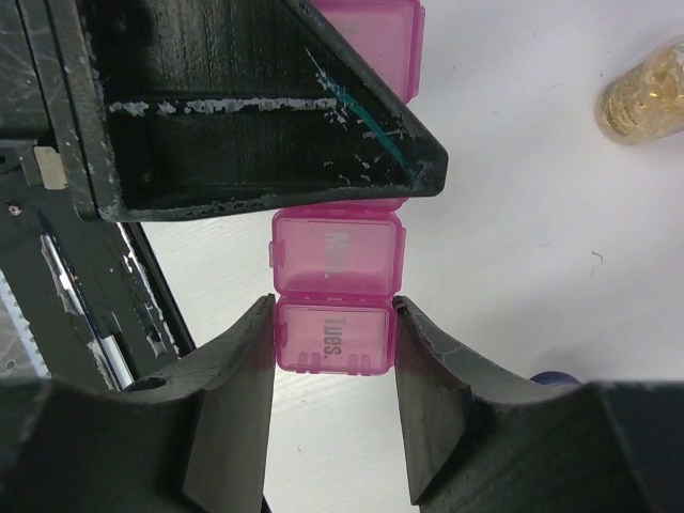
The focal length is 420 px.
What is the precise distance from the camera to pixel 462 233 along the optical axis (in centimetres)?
30.2

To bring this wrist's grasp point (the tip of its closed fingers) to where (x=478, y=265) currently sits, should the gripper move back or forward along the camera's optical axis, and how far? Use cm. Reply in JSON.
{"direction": "forward", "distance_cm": 15.2}

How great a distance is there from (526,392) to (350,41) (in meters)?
0.09

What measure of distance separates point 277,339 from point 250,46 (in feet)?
0.28

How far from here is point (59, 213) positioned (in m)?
0.33

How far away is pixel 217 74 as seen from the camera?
0.09 meters

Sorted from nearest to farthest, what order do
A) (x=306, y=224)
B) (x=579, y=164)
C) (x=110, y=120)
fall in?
(x=110, y=120) < (x=306, y=224) < (x=579, y=164)

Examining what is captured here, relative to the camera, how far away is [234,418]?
0.08 metres

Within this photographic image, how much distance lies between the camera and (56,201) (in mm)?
333

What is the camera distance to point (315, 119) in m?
0.09

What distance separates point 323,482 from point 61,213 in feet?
0.99

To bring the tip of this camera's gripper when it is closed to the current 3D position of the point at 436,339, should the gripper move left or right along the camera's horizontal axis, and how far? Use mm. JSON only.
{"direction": "right", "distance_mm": 25}

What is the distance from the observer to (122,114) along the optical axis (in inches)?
3.17

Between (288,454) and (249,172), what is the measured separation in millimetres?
293

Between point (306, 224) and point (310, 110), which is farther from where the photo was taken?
point (306, 224)

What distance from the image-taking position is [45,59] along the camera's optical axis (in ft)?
0.24

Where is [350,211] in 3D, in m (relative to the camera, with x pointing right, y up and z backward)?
(0.002, 0.014, -0.121)

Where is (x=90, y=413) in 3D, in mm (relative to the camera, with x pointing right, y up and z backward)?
(-24, -15, -40)

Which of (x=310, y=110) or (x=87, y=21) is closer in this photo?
(x=87, y=21)

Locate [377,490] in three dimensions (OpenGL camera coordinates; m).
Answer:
(0.028, -0.181, -0.323)

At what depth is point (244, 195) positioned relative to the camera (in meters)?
0.10

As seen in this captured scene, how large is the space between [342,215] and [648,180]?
10.60 inches

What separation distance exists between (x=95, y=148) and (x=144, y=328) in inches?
11.40

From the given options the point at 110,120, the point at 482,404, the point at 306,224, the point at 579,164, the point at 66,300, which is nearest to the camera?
the point at 482,404

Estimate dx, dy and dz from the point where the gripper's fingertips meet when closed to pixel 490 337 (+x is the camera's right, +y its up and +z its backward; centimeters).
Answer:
(11.0, -4.1, -15.5)

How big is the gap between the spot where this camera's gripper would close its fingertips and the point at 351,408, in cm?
19.8
